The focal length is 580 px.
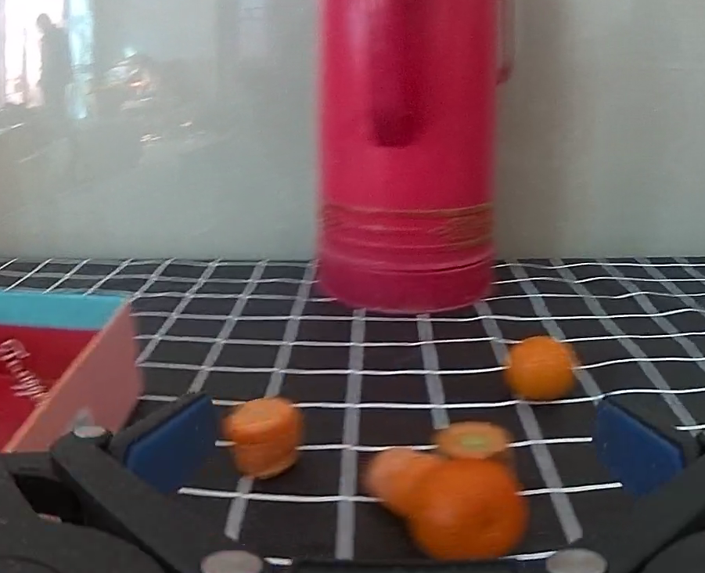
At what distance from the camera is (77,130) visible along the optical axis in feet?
1.754

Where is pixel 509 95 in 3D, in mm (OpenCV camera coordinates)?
(147, -180, 516)

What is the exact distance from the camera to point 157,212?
55.8cm

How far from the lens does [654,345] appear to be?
36.2cm

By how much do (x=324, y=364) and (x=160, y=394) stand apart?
0.333 feet

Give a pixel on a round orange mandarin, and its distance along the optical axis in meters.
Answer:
(472,509), 0.187 meters

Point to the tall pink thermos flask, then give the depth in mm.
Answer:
(413, 83), 370 mm

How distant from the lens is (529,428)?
0.283 m

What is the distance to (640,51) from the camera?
1.623ft

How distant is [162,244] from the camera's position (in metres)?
0.567

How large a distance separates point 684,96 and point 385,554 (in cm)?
53.4

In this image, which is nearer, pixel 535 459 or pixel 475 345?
pixel 535 459

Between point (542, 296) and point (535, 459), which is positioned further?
point (542, 296)

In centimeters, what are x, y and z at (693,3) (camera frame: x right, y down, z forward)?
(34.8, -29.2, 47.4)

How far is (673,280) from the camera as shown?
18.76 inches

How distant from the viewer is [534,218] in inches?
21.72

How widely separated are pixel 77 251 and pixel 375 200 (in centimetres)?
34.9

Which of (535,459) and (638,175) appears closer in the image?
(535,459)

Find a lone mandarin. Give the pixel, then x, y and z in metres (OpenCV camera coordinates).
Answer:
(542, 366), at (0.101, 0.043, 0.297)

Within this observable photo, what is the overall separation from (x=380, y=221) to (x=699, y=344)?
247 mm
